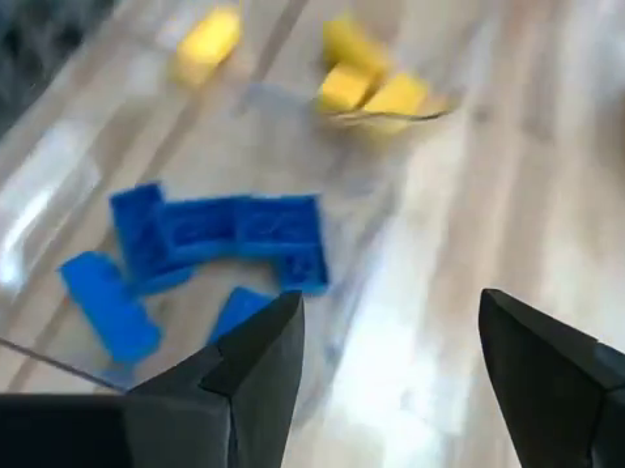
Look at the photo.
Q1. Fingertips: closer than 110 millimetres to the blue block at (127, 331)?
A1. No

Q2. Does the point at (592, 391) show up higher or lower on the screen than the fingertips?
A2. Lower

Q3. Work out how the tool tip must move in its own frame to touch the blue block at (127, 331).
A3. Left 137 millimetres; down 79 millimetres; forward 110 millimetres

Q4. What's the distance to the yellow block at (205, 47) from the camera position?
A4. 305 millimetres

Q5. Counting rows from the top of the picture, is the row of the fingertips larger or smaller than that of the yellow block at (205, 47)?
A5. Larger

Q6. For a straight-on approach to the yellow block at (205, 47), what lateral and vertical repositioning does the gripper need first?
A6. Left 115 millimetres; up 77 millimetres

